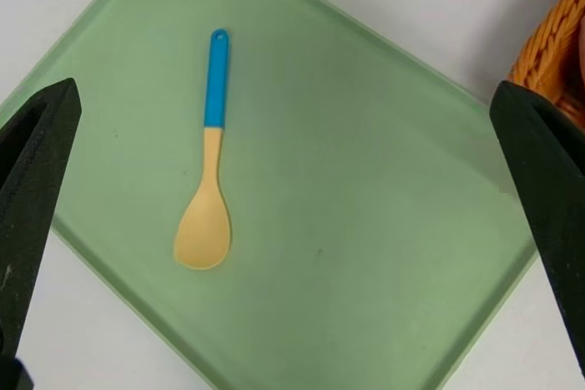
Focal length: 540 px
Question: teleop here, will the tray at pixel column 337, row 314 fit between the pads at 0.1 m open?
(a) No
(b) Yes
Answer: a

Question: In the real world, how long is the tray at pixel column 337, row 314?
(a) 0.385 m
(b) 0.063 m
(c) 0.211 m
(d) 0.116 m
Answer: a

